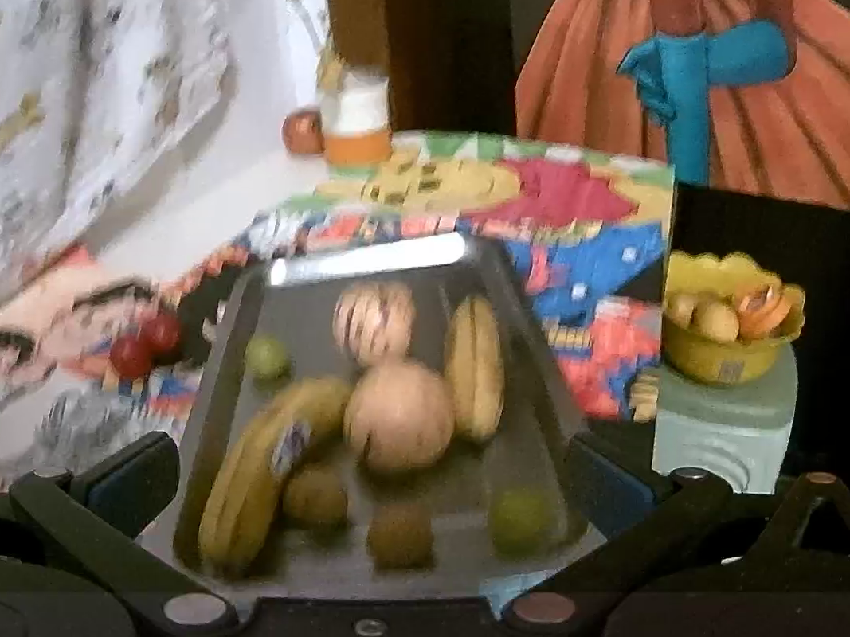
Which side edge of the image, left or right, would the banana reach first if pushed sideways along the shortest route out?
left
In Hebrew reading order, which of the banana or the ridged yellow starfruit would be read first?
the ridged yellow starfruit
